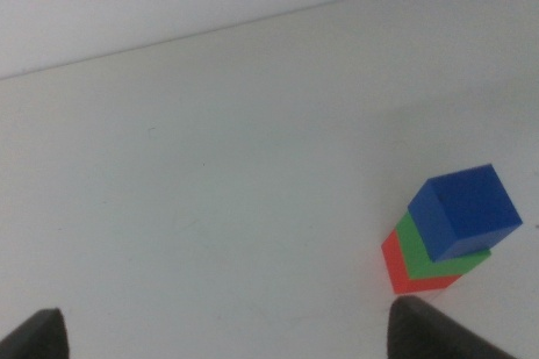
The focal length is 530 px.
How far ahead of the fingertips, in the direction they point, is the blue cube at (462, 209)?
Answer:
24.2 centimeters more.
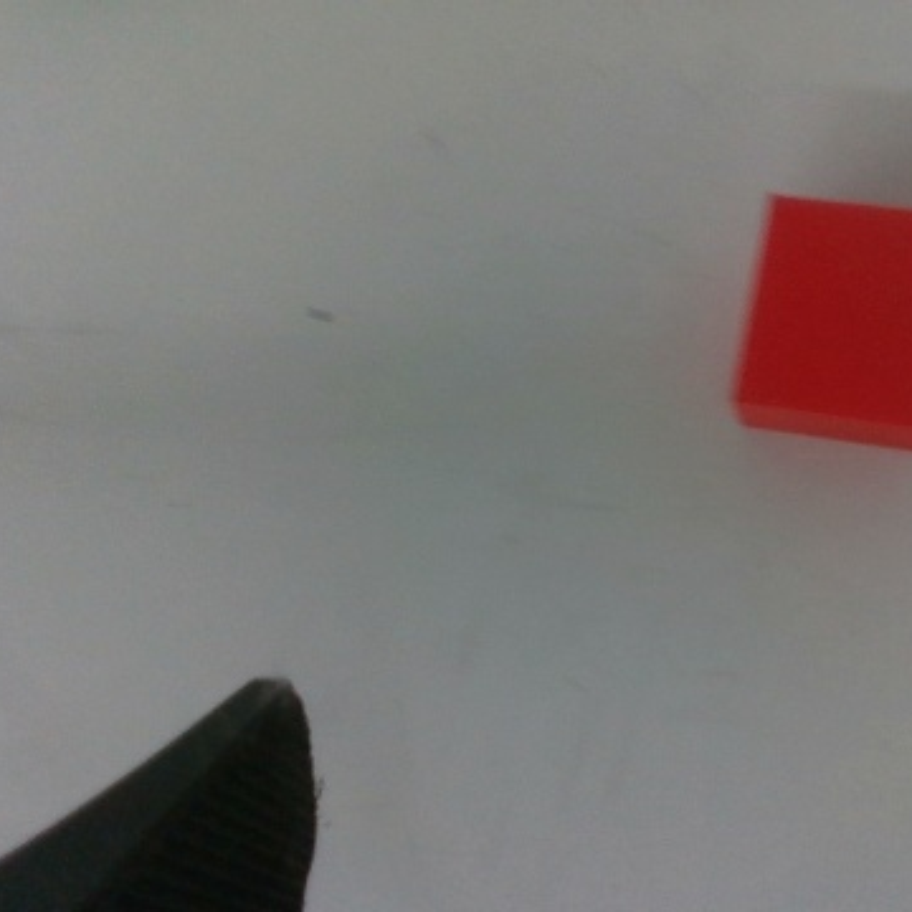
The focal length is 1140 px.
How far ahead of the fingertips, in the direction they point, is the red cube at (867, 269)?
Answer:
15.6 centimeters more.
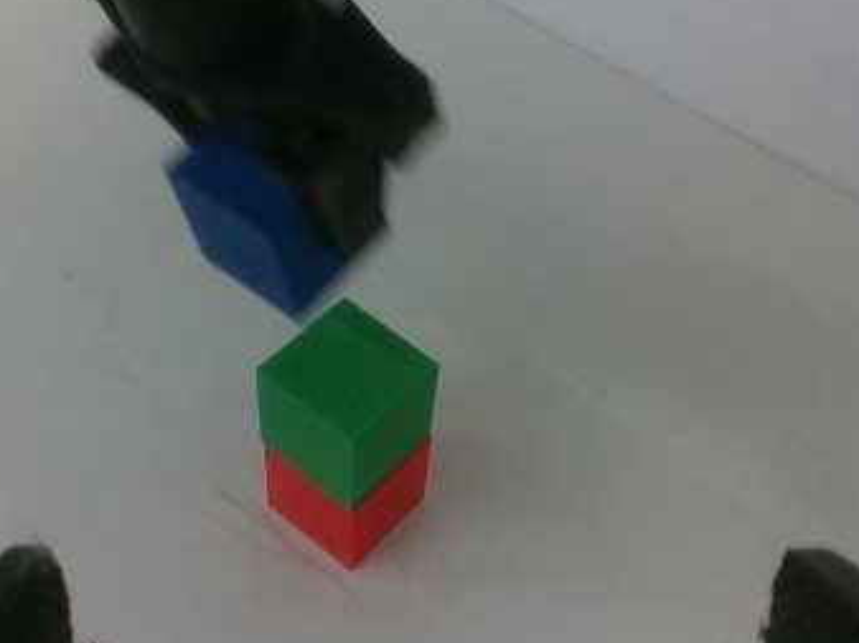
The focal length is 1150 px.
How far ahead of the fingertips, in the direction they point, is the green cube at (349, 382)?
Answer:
29.7 centimeters more.
